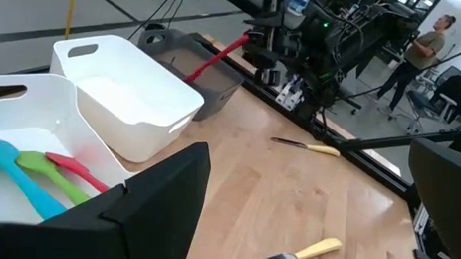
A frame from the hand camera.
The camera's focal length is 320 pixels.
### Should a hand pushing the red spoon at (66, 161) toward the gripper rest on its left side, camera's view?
yes

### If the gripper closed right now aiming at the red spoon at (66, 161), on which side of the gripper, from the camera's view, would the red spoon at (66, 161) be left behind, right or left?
left

